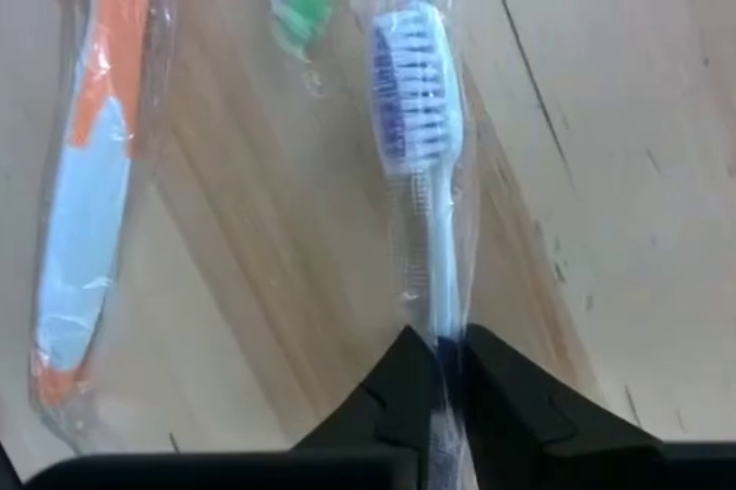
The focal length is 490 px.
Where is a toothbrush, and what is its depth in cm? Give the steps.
Pixel: (84, 220)
Edge pixels: (51, 197), (124, 209)
Apparent span = √((124 - 51)² + (209 - 197)²) = 74 px
Real span ≈ 1.3 cm
Distance from the camera = focal length × real span / apparent span = 490 × 1.3 / 74 = 8.6 cm
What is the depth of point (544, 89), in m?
0.09
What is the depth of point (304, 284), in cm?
9.9
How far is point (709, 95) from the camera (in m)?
0.09
